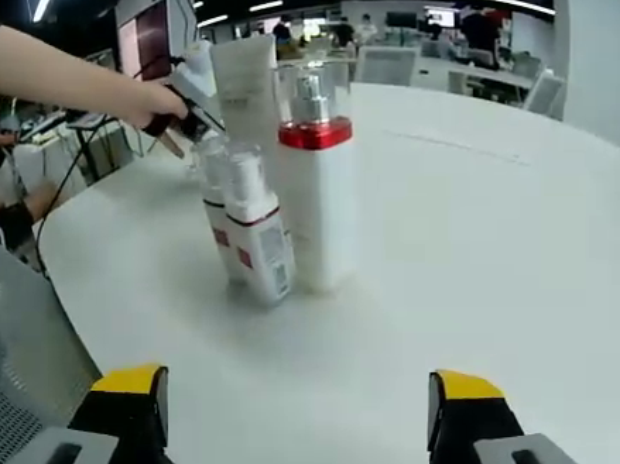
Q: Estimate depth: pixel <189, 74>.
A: 31.6cm
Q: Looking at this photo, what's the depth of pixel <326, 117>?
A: 16.1cm
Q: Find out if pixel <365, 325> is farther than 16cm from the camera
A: Yep
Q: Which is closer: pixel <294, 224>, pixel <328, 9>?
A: Pixel <294, 224>
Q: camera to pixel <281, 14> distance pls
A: 408.3cm
